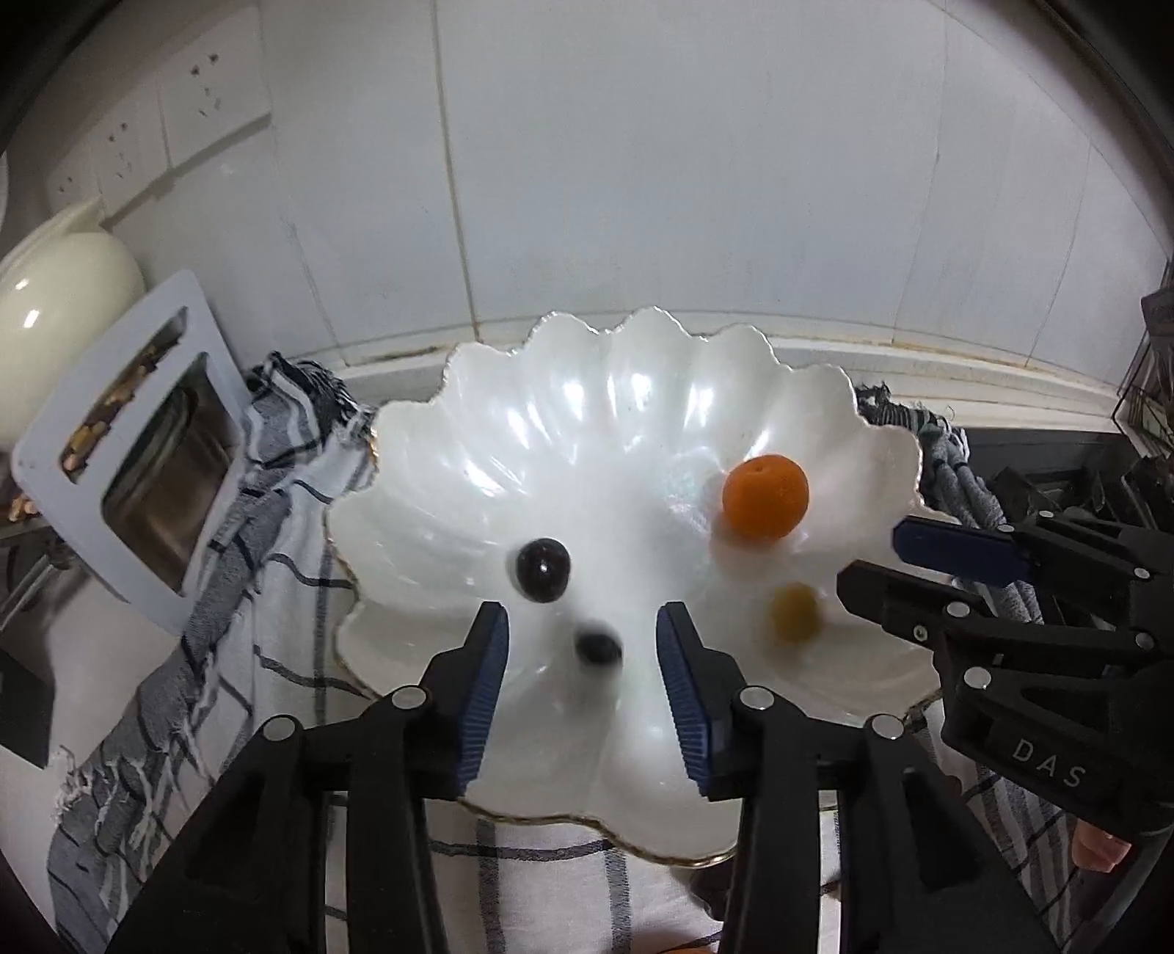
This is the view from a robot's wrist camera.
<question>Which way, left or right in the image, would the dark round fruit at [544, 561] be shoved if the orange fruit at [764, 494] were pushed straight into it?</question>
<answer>left</answer>
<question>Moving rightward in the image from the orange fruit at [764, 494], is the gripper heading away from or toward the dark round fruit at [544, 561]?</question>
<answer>away from</answer>
